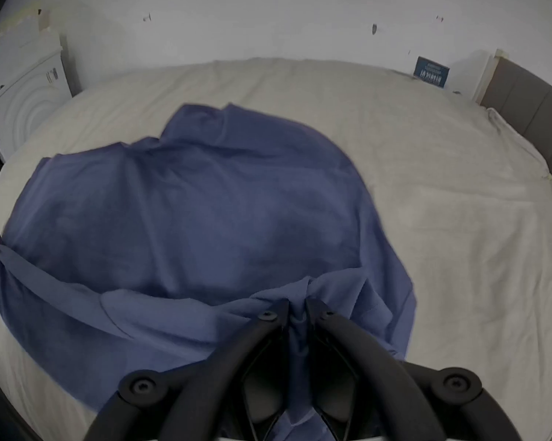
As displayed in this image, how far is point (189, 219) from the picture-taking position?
18.2cm

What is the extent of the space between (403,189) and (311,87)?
33.0 cm

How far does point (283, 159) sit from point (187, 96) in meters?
0.332

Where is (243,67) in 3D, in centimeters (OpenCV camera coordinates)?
(-11.4, -46.0, 52.3)

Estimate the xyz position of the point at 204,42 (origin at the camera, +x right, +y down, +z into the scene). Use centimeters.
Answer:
(-33.2, -73.7, 64.2)

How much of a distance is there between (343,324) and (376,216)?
13.0 cm

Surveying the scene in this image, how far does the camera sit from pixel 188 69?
1.838 feet

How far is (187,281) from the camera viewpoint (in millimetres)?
153

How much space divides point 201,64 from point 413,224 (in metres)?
0.849

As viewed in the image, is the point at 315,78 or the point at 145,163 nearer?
the point at 145,163

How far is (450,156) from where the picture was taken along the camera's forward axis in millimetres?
257

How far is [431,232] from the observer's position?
0.178 metres

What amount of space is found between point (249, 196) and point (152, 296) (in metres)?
0.121

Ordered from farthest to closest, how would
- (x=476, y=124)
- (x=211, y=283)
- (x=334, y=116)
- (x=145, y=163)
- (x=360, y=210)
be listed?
(x=476, y=124)
(x=334, y=116)
(x=145, y=163)
(x=360, y=210)
(x=211, y=283)

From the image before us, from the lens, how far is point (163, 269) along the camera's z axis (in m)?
0.156

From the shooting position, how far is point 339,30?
0.559 metres

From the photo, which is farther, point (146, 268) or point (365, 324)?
point (146, 268)

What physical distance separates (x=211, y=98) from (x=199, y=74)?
0.260 m

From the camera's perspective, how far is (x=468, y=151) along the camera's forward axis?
271mm

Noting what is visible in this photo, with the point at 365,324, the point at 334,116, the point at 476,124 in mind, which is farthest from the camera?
the point at 476,124

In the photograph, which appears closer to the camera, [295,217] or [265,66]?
[295,217]

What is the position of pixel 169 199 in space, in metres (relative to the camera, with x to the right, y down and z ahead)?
(-0.107, -0.019, 0.192)

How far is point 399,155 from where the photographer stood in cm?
25.0
